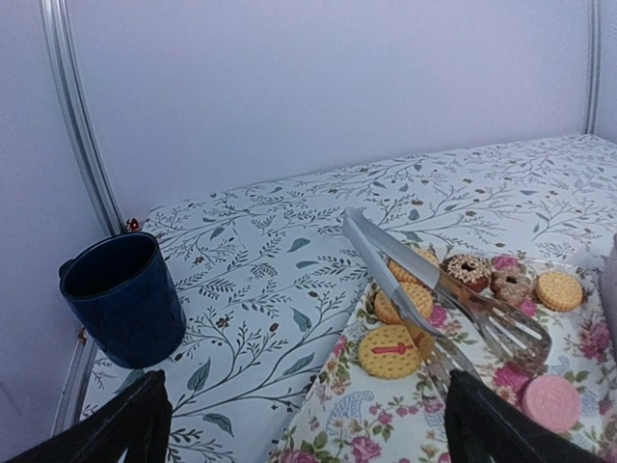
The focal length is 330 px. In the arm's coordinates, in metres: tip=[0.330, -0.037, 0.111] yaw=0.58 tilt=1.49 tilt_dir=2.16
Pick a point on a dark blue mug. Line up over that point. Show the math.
Dark blue mug: at (120, 300)
Spot straight below the gripper: below the image
Offset right in the image ≈ -0.133 m
Offset up in the image ≈ 0.089 m
Image right, in the arm's axes = (cos(yaw), sin(yaw)) = (cos(0.58), sin(0.58)) = (0.836, 0.548)
Image up, in the arm's axes = (-sin(yaw), cos(yaw)) = (-0.548, 0.836)
Move = offset right × image right + offset up × image up = -0.133 × (0.836, 0.548) + 0.089 × (-0.548, 0.836) = (-0.160, 0.002) m
Goal = tip + move = (0.330, -0.037) + (-0.160, 0.002) = (0.170, -0.035) m
Length of the move = √((-0.160)² + 0.002²) = 0.160 m
Lined up before moving (within 0.02 m)? 0.160 ≥ 0.02, so no
